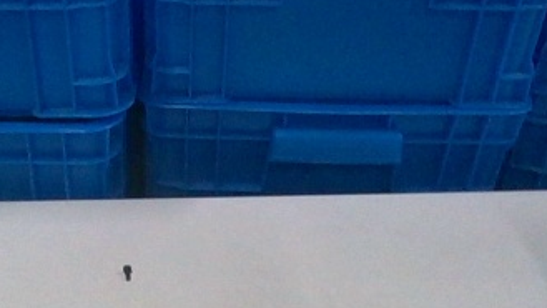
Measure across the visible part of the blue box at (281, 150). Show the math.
Physical span ≈ 29.3 cm
Edge pixels: (146, 149), (505, 152)
Span in pixels = √((505 − 146)² + (152 − 149)²) = 359 px
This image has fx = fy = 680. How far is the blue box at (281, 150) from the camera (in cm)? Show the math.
Depth = focal length × physical span ÷ span in pixels = 680 × 29.3 ÷ 359 = 55.5 cm
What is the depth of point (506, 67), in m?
0.512
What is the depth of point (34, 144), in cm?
48.8
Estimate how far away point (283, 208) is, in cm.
49.1
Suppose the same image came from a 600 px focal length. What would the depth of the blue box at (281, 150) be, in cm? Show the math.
Depth = focal length × physical span ÷ span in pixels = 600 × 29.3 ÷ 359 = 49.0 cm
